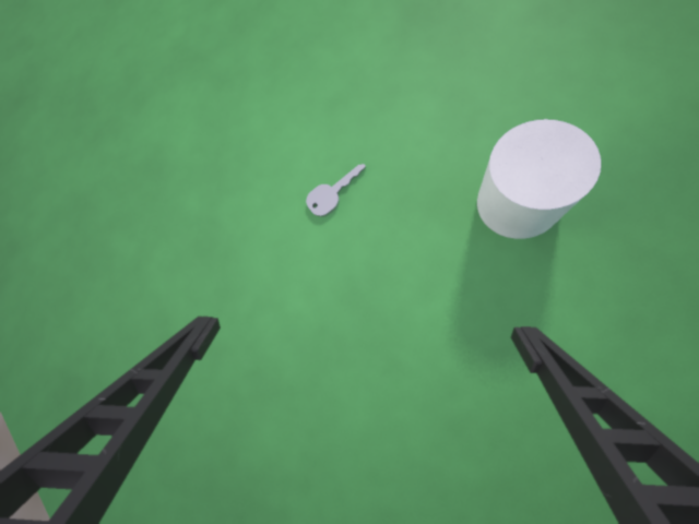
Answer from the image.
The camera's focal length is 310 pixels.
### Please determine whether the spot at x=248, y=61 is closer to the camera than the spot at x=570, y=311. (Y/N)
N.

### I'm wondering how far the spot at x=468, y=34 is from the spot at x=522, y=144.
12.4 cm.

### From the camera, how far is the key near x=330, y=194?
21.0 cm.

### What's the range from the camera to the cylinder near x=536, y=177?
14.1 cm.

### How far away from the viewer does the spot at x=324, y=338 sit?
19.1 cm.

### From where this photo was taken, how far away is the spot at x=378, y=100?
22.2 cm.

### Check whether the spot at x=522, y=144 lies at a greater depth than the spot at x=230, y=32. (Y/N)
N.

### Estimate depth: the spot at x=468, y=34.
21.6 cm.

